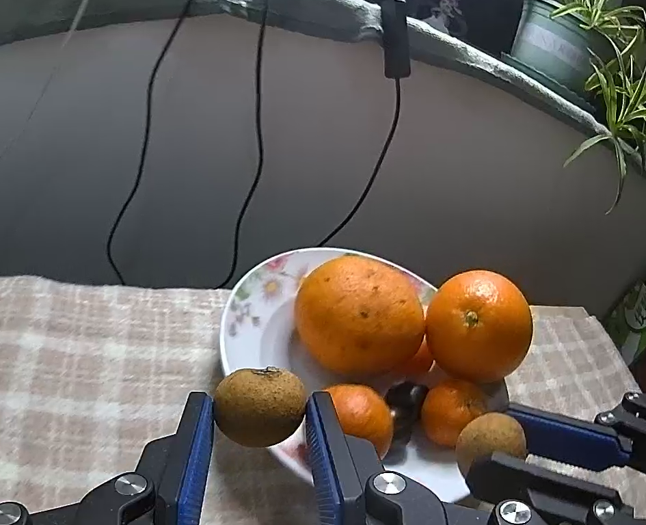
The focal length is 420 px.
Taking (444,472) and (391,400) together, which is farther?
(391,400)

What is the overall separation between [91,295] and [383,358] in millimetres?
173

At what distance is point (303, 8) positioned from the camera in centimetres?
28.5

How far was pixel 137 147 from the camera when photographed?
322 millimetres

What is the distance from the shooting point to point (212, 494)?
0.164 metres

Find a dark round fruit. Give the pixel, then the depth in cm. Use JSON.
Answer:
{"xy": [405, 396], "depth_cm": 22.3}

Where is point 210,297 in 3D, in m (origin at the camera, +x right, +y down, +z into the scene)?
(-0.072, 0.022, 0.263)

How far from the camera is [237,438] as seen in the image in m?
0.110

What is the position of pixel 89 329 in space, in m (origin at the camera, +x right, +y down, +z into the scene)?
(-0.129, 0.036, 0.206)

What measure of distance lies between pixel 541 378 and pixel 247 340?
0.253m

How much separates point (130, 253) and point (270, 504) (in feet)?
0.986

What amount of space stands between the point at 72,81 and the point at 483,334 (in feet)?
1.107

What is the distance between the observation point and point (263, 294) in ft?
0.785

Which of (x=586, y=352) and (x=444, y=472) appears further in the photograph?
(x=586, y=352)

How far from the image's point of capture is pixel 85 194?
1.097 ft

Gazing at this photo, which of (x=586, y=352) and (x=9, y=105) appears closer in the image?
(x=9, y=105)

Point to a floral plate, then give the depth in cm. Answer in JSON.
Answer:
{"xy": [251, 321], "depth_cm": 22.2}

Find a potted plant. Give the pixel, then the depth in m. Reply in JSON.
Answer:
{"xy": [568, 27], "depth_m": 0.393}

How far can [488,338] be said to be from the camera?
0.647 ft

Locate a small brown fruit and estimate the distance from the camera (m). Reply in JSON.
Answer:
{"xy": [260, 406], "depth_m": 0.108}

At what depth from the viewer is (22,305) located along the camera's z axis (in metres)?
0.196
